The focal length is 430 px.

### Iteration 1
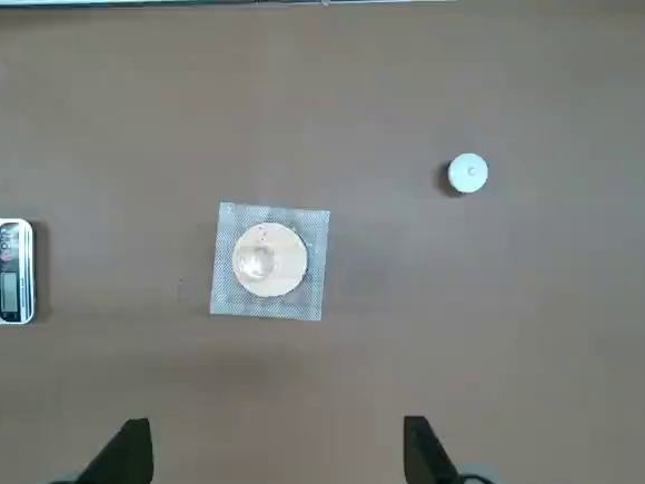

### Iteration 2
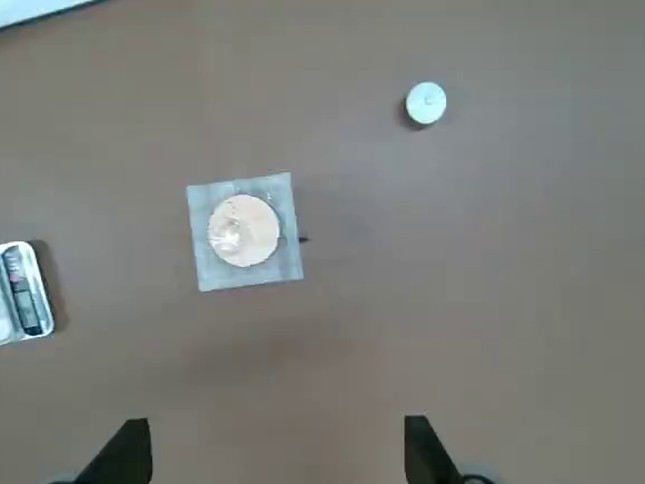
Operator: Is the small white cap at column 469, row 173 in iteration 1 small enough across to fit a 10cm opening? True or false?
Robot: True
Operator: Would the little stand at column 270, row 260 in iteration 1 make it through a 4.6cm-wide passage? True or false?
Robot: False
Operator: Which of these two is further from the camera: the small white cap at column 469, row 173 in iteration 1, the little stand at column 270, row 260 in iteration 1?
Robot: The small white cap
